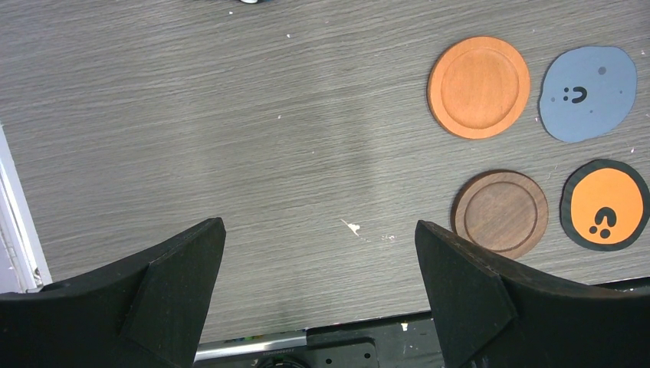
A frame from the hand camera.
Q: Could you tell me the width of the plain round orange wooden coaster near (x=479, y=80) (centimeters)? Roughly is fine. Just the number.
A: 9
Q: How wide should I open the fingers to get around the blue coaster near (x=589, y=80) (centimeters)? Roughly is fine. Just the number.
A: 8
